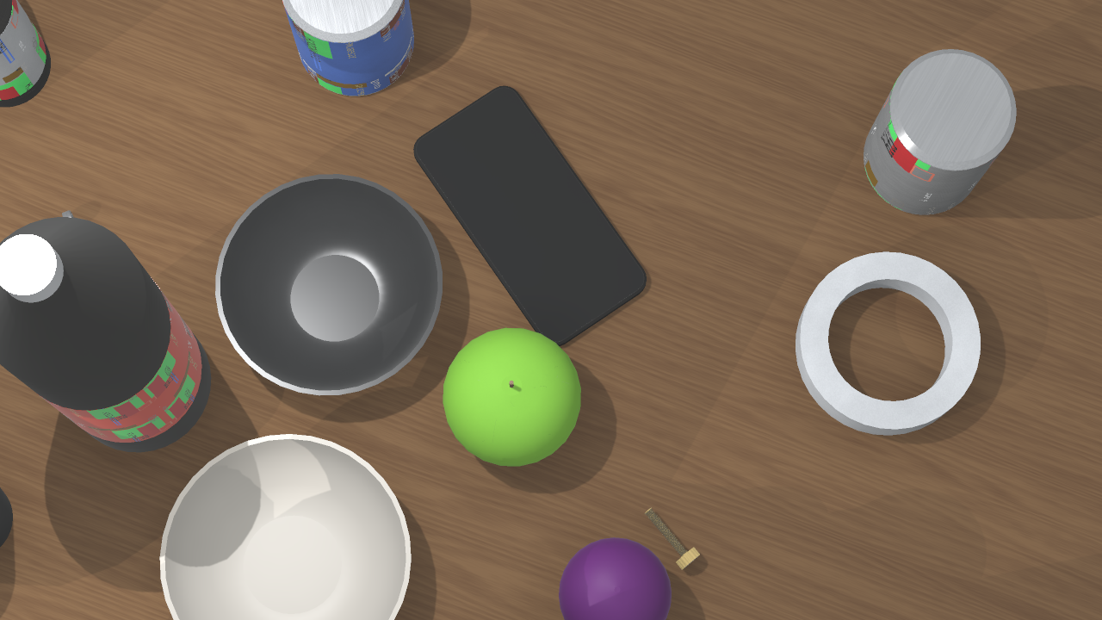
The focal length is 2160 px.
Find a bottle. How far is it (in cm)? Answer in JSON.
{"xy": [98, 336], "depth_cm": 107.8}
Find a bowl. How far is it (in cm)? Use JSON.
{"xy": [286, 536], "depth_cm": 130.6}
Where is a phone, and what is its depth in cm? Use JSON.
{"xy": [529, 215], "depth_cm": 134.6}
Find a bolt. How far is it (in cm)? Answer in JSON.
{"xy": [672, 540], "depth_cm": 130.3}
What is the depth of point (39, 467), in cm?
131.7
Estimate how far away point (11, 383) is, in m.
1.328
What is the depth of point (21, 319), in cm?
105.5
